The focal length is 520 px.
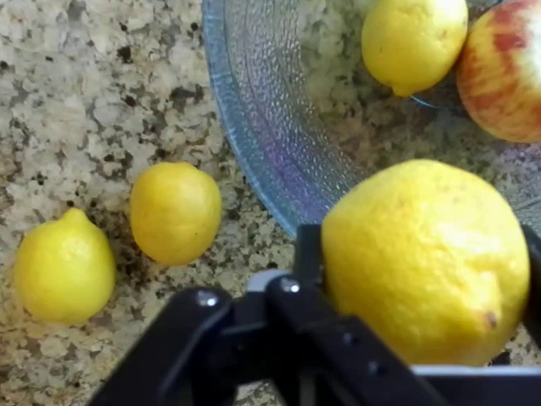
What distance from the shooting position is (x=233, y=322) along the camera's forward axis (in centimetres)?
11.6

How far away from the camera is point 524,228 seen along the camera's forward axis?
0.500ft

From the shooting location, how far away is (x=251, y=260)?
0.373m

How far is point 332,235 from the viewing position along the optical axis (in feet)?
0.479

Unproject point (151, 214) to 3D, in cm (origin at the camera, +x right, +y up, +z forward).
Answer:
(-6.8, -0.7, 30.9)

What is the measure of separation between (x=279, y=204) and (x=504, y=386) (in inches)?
7.01

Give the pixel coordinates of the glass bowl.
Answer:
(246,121)

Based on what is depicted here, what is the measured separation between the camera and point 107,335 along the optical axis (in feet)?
1.267

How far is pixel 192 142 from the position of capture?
0.351 m

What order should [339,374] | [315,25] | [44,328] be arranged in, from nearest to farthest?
[339,374] → [315,25] → [44,328]

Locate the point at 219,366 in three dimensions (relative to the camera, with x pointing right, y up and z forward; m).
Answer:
(-0.011, -0.036, 0.114)

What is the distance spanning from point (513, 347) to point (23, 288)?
0.353 m

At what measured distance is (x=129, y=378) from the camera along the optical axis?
9.3 cm

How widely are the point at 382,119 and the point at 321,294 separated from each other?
0.246 meters

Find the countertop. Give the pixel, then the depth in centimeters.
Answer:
(3, 63), 33.8 centimeters

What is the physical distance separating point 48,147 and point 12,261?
84 millimetres

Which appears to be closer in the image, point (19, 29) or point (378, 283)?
point (378, 283)

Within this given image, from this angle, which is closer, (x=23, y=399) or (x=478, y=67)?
(x=478, y=67)

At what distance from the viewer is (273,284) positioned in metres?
0.124
